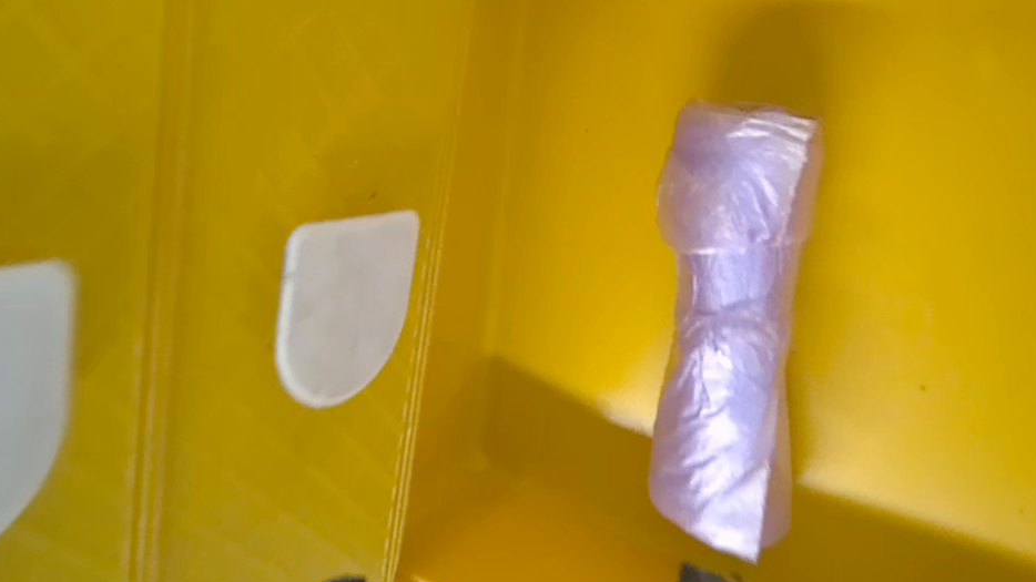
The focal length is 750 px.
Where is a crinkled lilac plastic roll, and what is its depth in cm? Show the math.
Pixel: (747, 155)
Edge pixels: (707, 543), (746, 110)
Apparent size = sqrt((746 - 707)^2 + (543 - 110)^2) = 435 px
Actual size ≈ 10.4 cm
Distance from the camera = focal length * actual size / apparent size = 750 * 10.4 / 435 = 17.9 cm
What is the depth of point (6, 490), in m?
0.099
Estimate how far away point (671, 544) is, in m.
0.238
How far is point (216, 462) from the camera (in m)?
0.143
